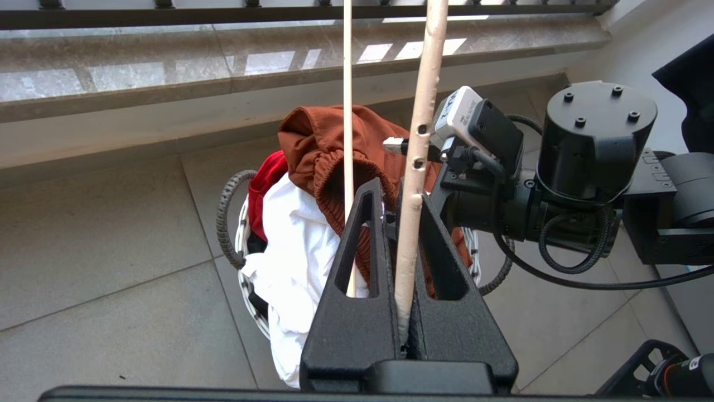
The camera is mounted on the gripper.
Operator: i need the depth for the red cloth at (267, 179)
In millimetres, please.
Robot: Somewhere near 469 millimetres.
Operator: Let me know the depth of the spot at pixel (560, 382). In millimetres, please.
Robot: About 1035 millimetres from the camera.
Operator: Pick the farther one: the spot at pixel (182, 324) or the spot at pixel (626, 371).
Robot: The spot at pixel (182, 324) is the farther one.
